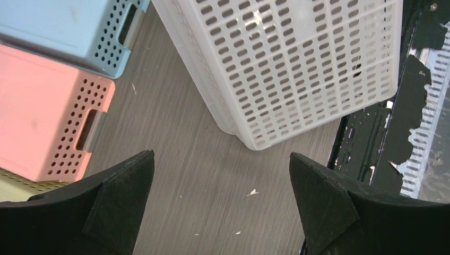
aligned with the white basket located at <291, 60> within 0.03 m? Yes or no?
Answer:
no
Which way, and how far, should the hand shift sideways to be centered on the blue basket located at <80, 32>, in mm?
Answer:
234 mm left
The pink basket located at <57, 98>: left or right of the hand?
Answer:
left
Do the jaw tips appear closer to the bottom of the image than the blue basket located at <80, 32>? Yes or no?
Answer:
yes
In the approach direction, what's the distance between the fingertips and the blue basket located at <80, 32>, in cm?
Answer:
27.8 cm
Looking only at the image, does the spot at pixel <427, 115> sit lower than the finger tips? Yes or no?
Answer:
no
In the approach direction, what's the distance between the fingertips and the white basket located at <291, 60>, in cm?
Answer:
11.9 cm
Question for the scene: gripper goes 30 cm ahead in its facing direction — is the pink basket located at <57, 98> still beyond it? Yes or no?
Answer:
no
